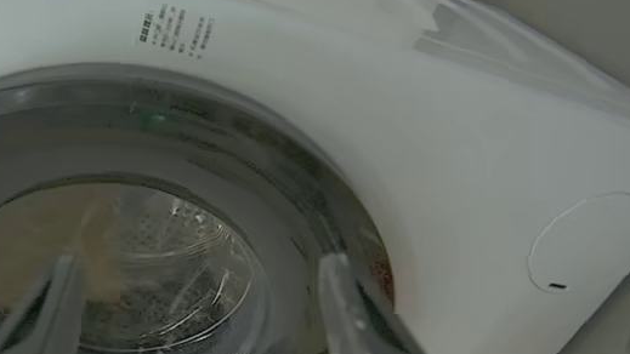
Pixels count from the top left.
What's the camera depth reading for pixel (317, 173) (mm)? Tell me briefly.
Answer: 438 millimetres or so.
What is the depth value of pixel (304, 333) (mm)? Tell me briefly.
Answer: Around 526 millimetres.
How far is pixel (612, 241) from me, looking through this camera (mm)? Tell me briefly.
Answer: I'd estimate 589 millimetres.
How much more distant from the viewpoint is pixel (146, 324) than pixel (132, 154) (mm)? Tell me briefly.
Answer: 167 millimetres farther.
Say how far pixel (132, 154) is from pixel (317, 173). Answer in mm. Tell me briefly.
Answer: It comes to 132 millimetres.
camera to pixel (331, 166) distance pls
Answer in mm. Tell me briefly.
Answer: 442 millimetres, roughly.
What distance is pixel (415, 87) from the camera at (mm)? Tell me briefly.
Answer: 468 millimetres.
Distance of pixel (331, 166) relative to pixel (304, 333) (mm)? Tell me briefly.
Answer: The distance is about 168 millimetres.
